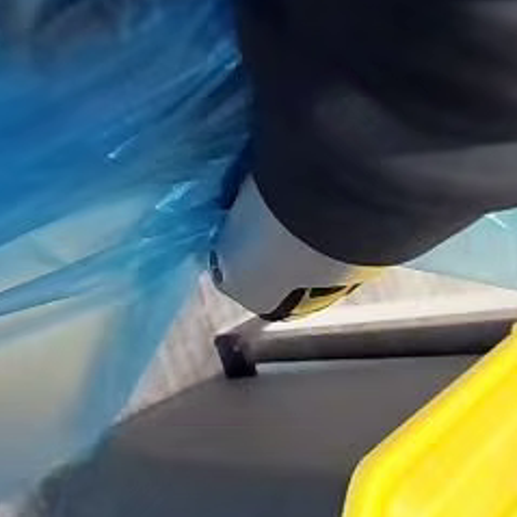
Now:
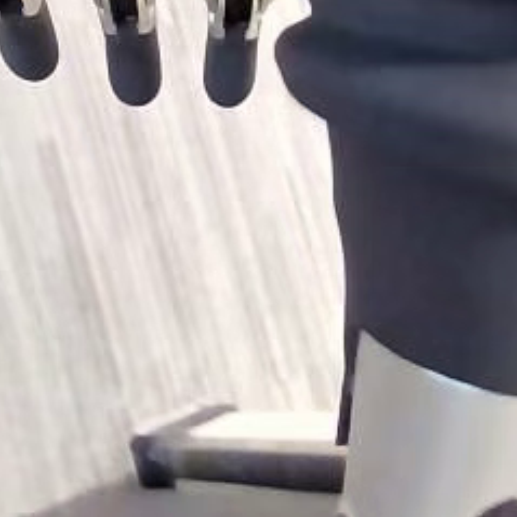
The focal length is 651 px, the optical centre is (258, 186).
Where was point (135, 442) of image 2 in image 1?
[221, 340]
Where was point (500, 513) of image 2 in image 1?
on the gripper
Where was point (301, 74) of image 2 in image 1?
on the gripper
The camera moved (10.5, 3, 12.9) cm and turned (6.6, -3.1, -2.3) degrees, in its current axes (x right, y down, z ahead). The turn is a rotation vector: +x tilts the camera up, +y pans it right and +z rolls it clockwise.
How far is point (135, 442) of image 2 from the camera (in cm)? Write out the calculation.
Match in image 1: (221, 340)
Lens distortion: small
Corrected for the turn = (221, 340) rotated by (-6.6, 3.1, 2.3) degrees = (248, 420)
Disparity in x = 248 - 135 = 113 px
Pixels from centre = 248 - 258 = -10 px
Depth = (focal length * move right - pixels from centre * move ahead) / disparity = (651 * 10.5 - (-10) * 12.9) / 113 = (6835.5 - (-129)) / 113 = 6964.5 / 113 = 61.6 cm
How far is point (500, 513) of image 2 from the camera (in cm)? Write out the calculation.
Match in image 1: it moves with the camera, so can't triangulate
Depth by eye ≈ 6.8 cm
